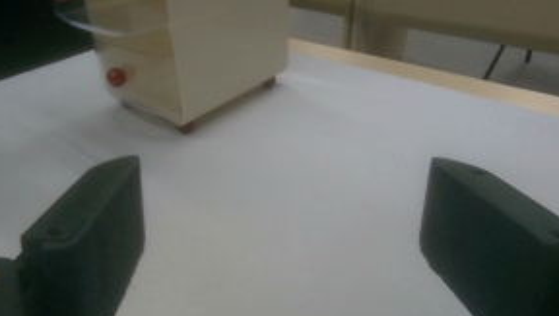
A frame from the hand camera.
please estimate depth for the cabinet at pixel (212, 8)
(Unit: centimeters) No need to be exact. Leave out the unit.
35
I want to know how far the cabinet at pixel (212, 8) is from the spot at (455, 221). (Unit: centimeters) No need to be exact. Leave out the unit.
31
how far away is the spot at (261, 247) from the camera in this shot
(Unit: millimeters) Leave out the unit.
275
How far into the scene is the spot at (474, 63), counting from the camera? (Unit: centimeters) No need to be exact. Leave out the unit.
235
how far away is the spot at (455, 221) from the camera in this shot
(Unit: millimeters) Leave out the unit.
85
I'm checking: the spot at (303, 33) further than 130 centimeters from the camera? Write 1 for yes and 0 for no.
1
